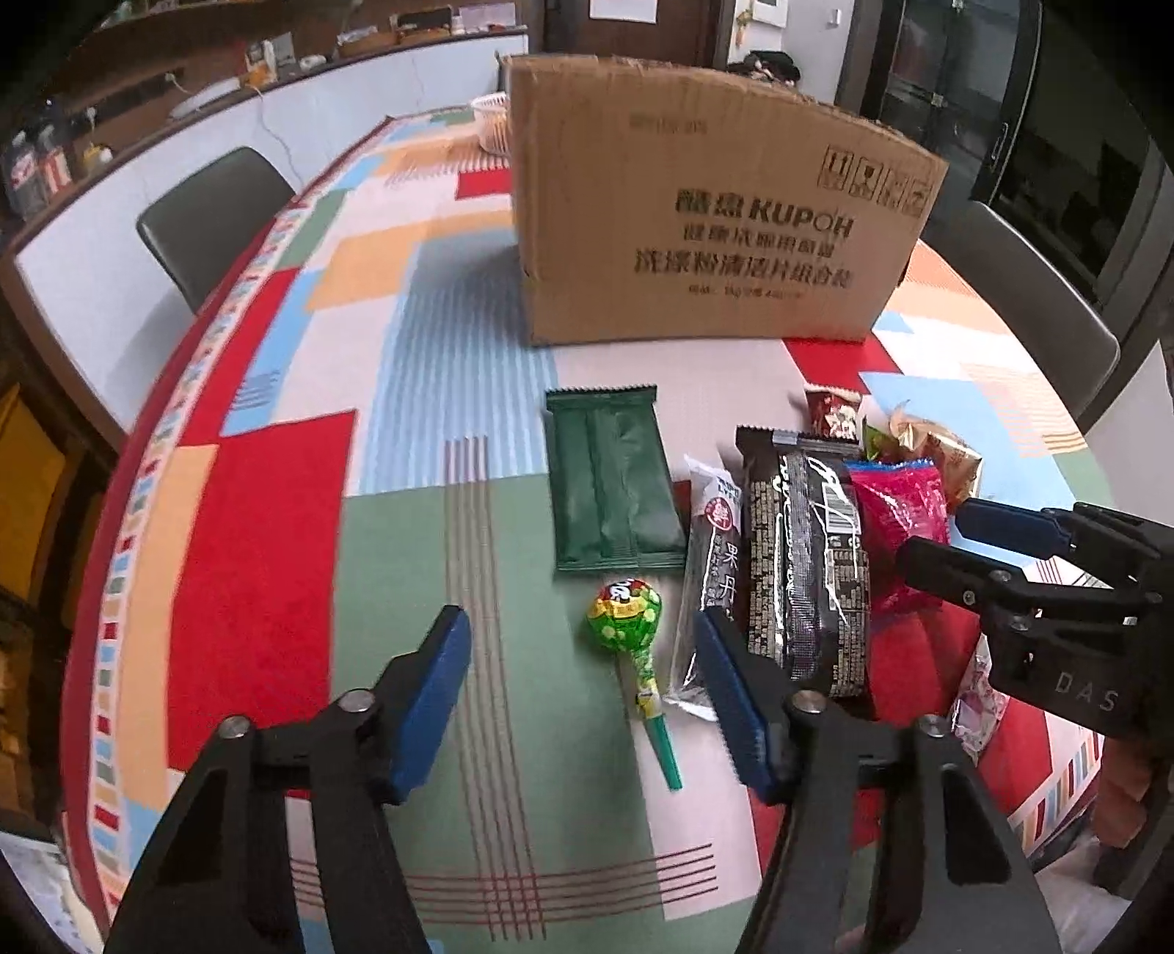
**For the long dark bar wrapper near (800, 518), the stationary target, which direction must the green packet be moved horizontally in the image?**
right

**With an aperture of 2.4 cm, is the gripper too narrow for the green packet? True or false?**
true

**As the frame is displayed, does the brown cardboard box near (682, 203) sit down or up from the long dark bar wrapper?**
up

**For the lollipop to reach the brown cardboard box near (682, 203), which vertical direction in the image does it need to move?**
up

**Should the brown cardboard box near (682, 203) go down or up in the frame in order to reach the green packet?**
down

